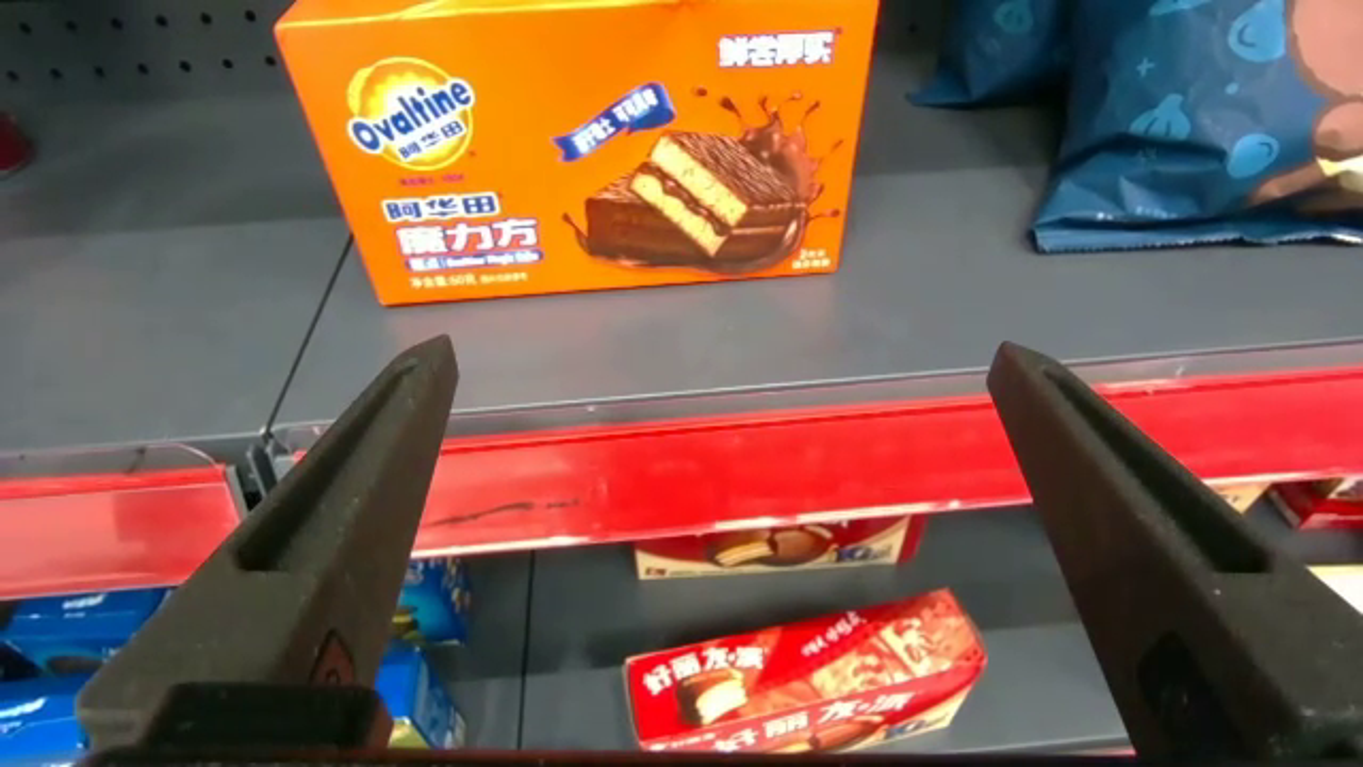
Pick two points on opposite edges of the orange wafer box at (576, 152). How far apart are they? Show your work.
True span ≈ 17.0 cm
Opposite edges: (322, 152), (855, 152)
Span in pixels = 855 - 322 = 533 px
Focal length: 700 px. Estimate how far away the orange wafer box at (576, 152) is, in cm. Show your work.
Depth = focal length * true span / span in pixels = 700 * 17.0 / 533 = 22.3 cm
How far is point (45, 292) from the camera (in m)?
0.28
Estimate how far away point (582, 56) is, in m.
0.20
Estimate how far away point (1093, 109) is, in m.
0.27
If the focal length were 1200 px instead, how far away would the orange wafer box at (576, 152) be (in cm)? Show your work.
Depth = focal length * true span / span in pixels = 1200 * 17.0 / 533 = 38.3 cm
